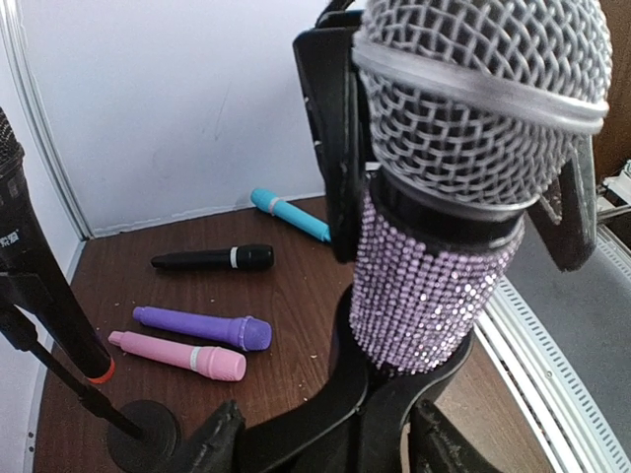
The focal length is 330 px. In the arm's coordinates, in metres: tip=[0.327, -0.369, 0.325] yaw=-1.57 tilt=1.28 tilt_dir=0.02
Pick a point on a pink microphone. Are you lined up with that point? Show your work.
Pink microphone: at (218, 364)
Spot straight below the gripper: (328, 418)
Gap right in the image ≈ -0.152 m
Gap up in the image ≈ 0.163 m
Image right, in the arm's axes = (cos(yaw), sin(yaw)) = (cos(-1.57), sin(-1.57)) = (0.001, -1.000)
Image up, in the arm's axes = (-sin(yaw), cos(yaw)) = (1.000, 0.001)
Move = gap right × image right + gap up × image up = -0.152 × (0.001, -1.000) + 0.163 × (1.000, 0.001) = (0.163, 0.152) m
Target = tip + move = (0.327, -0.369) + (0.163, 0.152) = (0.490, -0.217) m
Distance to move = √(0.163² + 0.152²) = 0.223 m
Lined up (within 0.02 m)? 0.223 ≥ 0.02, so no
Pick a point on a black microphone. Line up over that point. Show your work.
Black microphone: at (44, 286)
Spot straight below the gripper: (328, 418)
Gap right in the image ≈ -0.180 m
Gap up in the image ≈ 0.064 m
Image right, in the arm's axes = (cos(yaw), sin(yaw)) = (cos(-1.57), sin(-1.57)) = (0.001, -1.000)
Image up, in the arm's axes = (-sin(yaw), cos(yaw)) = (1.000, 0.001)
Move = gap right × image right + gap up × image up = -0.180 × (0.001, -1.000) + 0.064 × (1.000, 0.001) = (0.064, 0.180) m
Target = tip + move = (0.327, -0.369) + (0.064, 0.180) = (0.391, -0.189) m
Distance to move = √(0.064² + 0.180²) = 0.191 m
Lined up before moving (within 0.02 m)? 0.191 ≥ 0.02, so no
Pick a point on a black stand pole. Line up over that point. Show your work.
Black stand pole: at (143, 431)
Spot straight below the gripper: (328, 418)
Gap right in the image ≈ -0.244 m
Gap up in the image ≈ 0.060 m (as if seen from straight overhead; perspective puts the point's pixel below the landing spot)
Image right, in the arm's axes = (cos(yaw), sin(yaw)) = (cos(-1.57), sin(-1.57)) = (0.001, -1.000)
Image up, in the arm's axes = (-sin(yaw), cos(yaw)) = (1.000, 0.001)
Move = gap right × image right + gap up × image up = -0.244 × (0.001, -1.000) + 0.060 × (1.000, 0.001) = (0.060, 0.244) m
Target = tip + move = (0.327, -0.369) + (0.060, 0.244) = (0.387, -0.125) m
Distance to move = √(0.060² + 0.244²) = 0.251 m
Lined up before moving (within 0.02 m)? 0.251 ≥ 0.02, so no
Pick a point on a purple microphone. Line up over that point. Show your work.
Purple microphone: at (248, 334)
Spot straight below the gripper: (328, 418)
Gap right in the image ≈ -0.118 m
Gap up in the image ≈ 0.210 m
Image right, in the arm's axes = (cos(yaw), sin(yaw)) = (cos(-1.57), sin(-1.57)) = (0.001, -1.000)
Image up, in the arm's axes = (-sin(yaw), cos(yaw)) = (1.000, 0.001)
Move = gap right × image right + gap up × image up = -0.118 × (0.001, -1.000) + 0.210 × (1.000, 0.001) = (0.210, 0.118) m
Target = tip + move = (0.327, -0.369) + (0.210, 0.118) = (0.537, -0.251) m
Distance to move = √(0.210² + 0.118²) = 0.241 m
Lined up before moving (within 0.02 m)? 0.241 ≥ 0.02, so no
